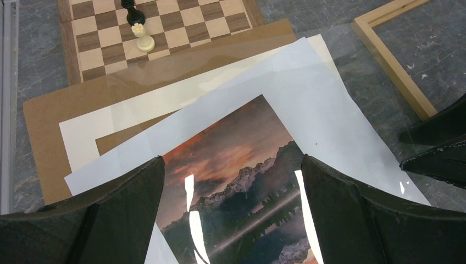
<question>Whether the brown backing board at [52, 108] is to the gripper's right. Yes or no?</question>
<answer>no</answer>
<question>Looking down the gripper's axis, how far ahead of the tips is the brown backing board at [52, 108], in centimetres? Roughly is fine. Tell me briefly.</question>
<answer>Still 14 centimeters.</answer>
